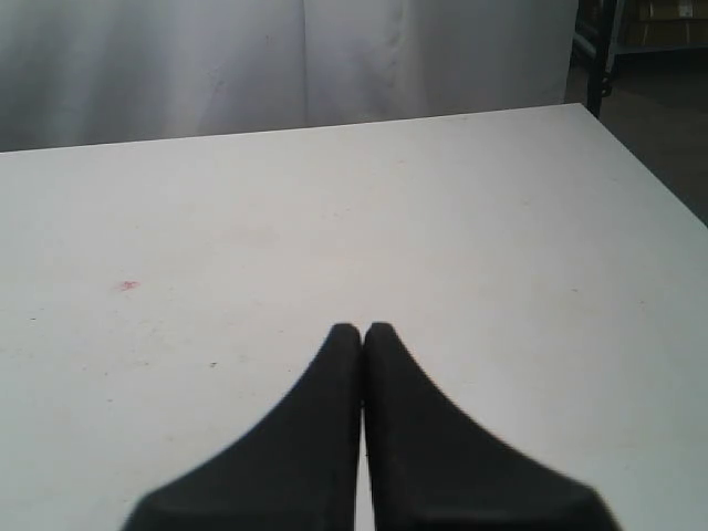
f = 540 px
(1) Tell me the distance between the camera and the spot at pixel [433, 41].
Solution: 74.8 centimetres
(2) From the camera, how far is the spot at pixel [444, 235]?
Solution: 46.0 centimetres
(3) Can you measure the spot at pixel [444, 508] to the spot at pixel [444, 235]?
Solution: 41.5 centimetres
